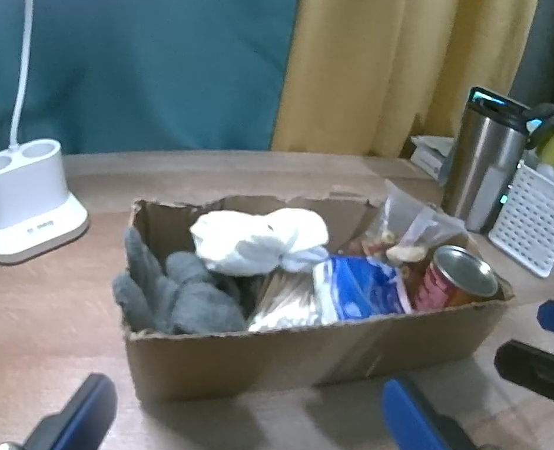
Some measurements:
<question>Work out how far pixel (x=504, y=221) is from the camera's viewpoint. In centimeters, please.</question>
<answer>39.0 centimeters</answer>
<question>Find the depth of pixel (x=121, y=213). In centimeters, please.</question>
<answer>34.1 centimeters</answer>
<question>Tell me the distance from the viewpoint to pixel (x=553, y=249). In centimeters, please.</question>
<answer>34.4 centimeters</answer>
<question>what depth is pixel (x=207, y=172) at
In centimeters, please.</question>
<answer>44.4 centimeters</answer>
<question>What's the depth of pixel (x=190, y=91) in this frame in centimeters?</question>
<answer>44.5 centimeters</answer>
